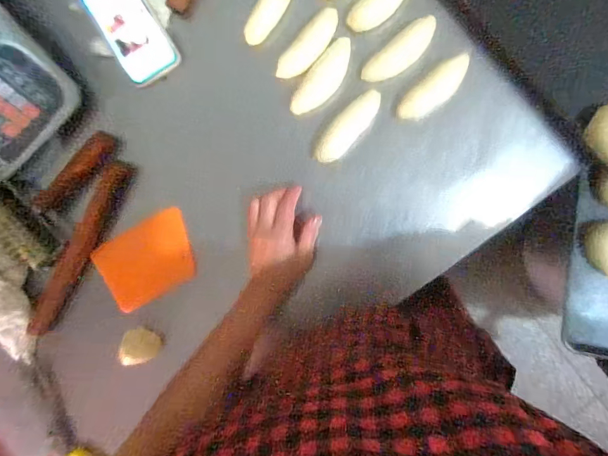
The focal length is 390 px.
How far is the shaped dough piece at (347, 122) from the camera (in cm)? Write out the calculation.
Endpoints: (379, 92), (318, 161)
Physical size ≈ 11.4 cm
Size in pixels = √((379 − 318)² + (161 − 92)²) = 92 px
Depth = focal length × physical size ÷ size in pixels = 390 × 11.4 ÷ 92 = 48.3 cm
